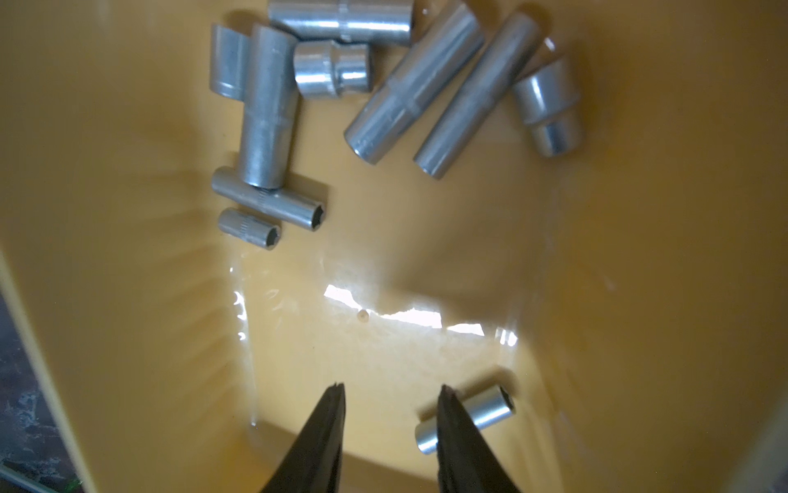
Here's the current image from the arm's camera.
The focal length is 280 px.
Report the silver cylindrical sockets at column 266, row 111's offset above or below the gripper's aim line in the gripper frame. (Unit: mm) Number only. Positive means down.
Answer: -83
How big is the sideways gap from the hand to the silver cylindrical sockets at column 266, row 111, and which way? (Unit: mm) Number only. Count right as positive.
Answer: -42
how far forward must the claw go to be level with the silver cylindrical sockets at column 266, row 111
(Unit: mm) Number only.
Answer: 41
